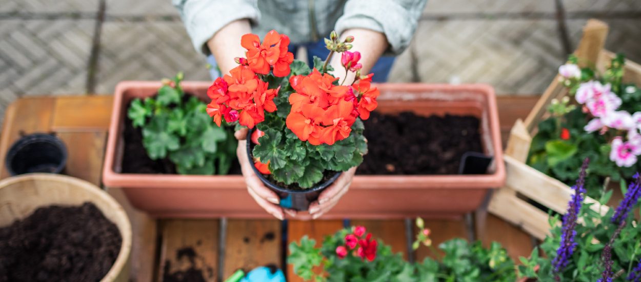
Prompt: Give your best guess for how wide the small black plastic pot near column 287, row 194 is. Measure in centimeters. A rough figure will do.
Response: 10 cm.

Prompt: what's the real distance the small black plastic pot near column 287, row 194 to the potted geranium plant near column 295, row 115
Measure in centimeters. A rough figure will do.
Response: 20 cm.

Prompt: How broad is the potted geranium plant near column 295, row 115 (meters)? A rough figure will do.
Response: 0.17 m.

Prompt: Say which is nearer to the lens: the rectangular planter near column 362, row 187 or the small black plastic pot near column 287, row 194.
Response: The small black plastic pot.

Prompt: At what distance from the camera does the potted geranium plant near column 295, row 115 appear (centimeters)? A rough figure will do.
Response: 79 cm.

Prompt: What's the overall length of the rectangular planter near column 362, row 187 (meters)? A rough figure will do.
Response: 0.59 m.

